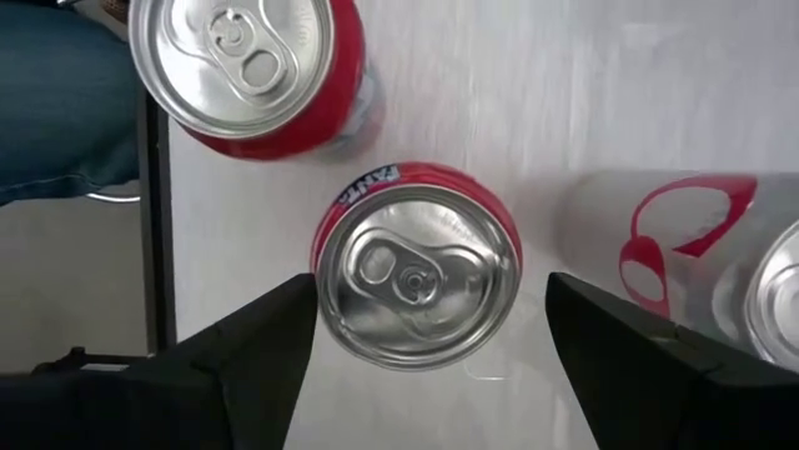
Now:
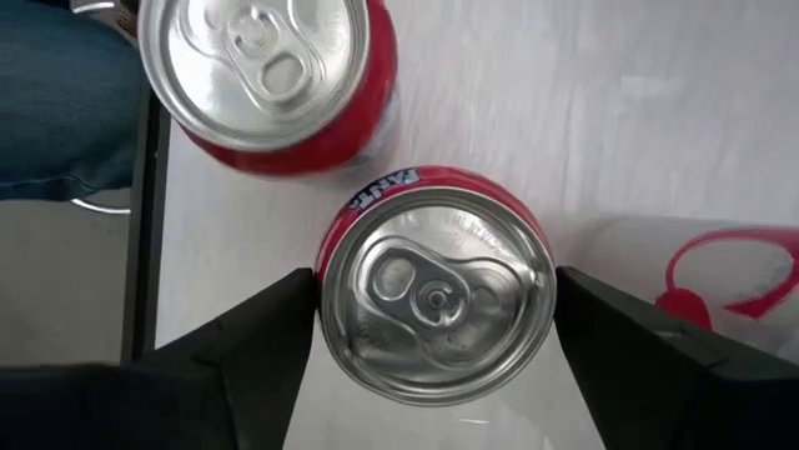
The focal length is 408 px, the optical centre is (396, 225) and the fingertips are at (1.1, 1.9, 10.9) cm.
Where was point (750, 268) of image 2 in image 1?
[697, 212]
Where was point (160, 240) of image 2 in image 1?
[170, 225]
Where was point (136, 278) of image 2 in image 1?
[155, 261]
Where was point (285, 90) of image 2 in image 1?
[263, 83]
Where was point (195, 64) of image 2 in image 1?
[183, 67]
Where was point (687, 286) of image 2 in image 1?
[647, 234]
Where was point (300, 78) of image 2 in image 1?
[276, 71]
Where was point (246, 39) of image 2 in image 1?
[225, 39]
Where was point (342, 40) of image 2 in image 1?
[311, 34]
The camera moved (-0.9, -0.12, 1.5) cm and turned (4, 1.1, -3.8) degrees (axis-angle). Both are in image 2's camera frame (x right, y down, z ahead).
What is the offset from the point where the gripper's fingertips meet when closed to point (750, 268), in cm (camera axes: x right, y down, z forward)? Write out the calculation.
Match in image 1: (697, 212)
Lens distortion: small
With the camera's turn undone = (697, 212) rotated by (-4, -1.1, 3.8) degrees = (685, 260)
Shift in x = 685 − 750 = -65 px
Pixels from centre = 685 − 396 = 289 px
Depth = (focal length × move right − pixels from centre × move ahead) / shift = (408 × (-0.9) − 289 × 1.5) / (-65) = (-367.2 − 433.5) / (-65) = -800.7 / (-65) = 12.3 cm
Right of the camera ≈ 10.9 cm
Down from the camera ≈ 1.3 cm
From the fingertips = (right, down, depth) − fingertips = (10.9, 1.3, 12.3) − (1.1, 1.9, 10.9) = (9.8, -0.6, 1.4) cm
Between the fingers? no
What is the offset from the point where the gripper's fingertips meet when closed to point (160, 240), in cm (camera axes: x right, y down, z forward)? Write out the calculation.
Match in image 1: (170, 225)
Lens distortion: small
With the camera's turn undone = (170, 225) rotated by (-4, -1.1, 3.8) degrees = (159, 238)
Shift in y = 238 − 240 = -2 px, too small to triangulate
Estimated depth ≈ 21.4 cm
Right of the camera = (x − centre x) × depth / focal length = (160 − 396) × 21.4 / 408 = -12.4 cm
Down from the camera = (y − centre y) × depth / focal length = (240 − 225) × 21.4 / 408 = 0.8 cm
From the fingertips = (right, down, depth) − fingertips = (-12.4, 0.8, 21.4) − (1.1, 1.9, 10.9) = (-13.5, -1.1, 10.5) cm
Between the fingers? no
